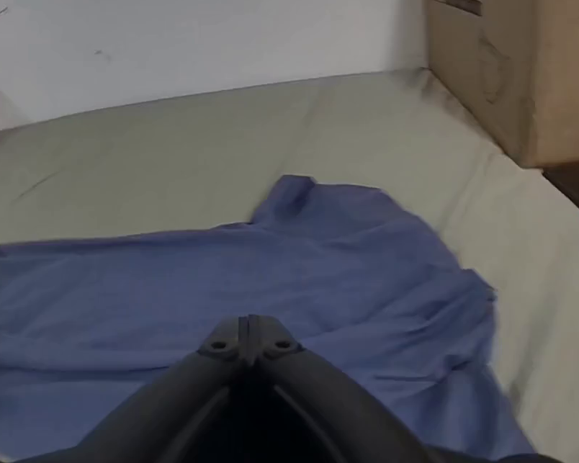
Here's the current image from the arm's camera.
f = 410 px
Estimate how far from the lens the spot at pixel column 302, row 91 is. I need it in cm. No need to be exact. 97
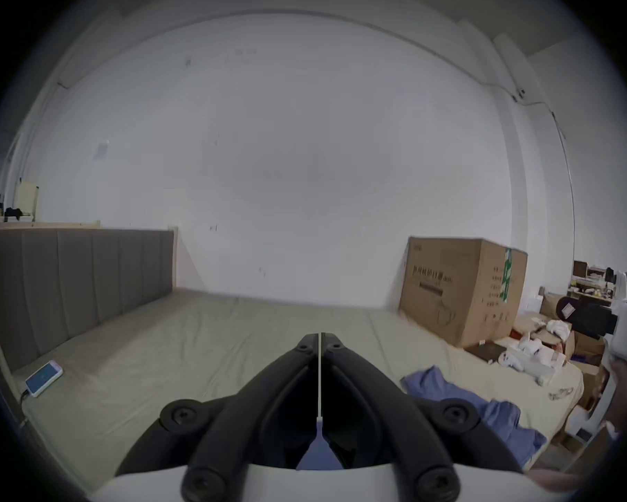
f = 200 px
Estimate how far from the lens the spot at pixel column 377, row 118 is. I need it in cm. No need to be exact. 115
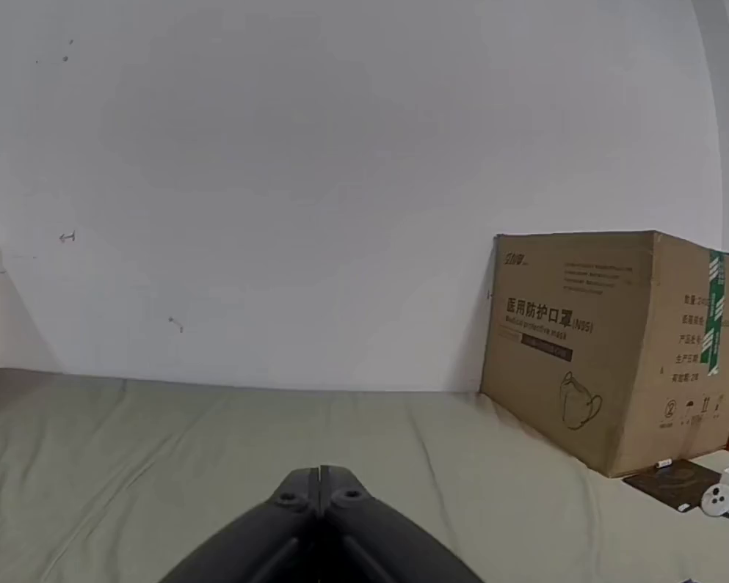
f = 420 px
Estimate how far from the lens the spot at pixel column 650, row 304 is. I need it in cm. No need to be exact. 69
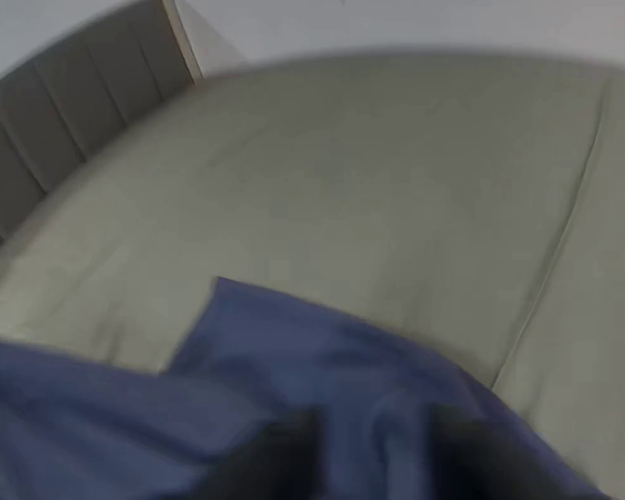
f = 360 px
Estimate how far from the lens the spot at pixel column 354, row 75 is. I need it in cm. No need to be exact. 69
